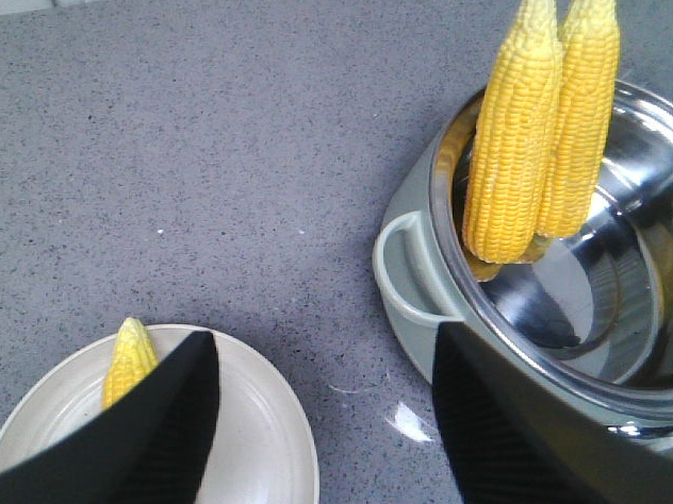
Operator: Please tell me whether point (396, 201) or point (146, 447) is farther from the camera.
Robot: Point (396, 201).
Operator: Quick one: depth of point (433, 82)? Measure in millimeters.
Robot: 531 millimeters.
Operator: Report the depth value at point (659, 120). Measure in millimeters.
Robot: 375 millimeters.
Operator: How far into the scene is point (612, 59), counting from the camera? Measure in millimeters.
Robot: 319 millimeters.
Operator: i need the depth for point (217, 307)
Measure in millimeters.
Robot: 395 millimeters.
Operator: How far is point (301, 440) from me, looking through this camera? Measure in millimeters.
Robot: 350 millimeters.
